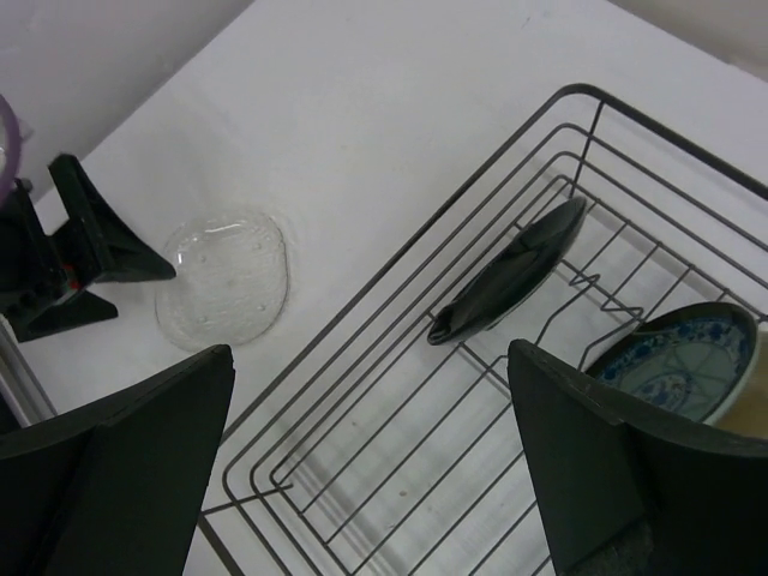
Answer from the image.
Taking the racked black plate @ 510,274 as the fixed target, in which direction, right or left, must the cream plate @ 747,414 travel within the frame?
left
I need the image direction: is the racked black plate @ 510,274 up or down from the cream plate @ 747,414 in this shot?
up
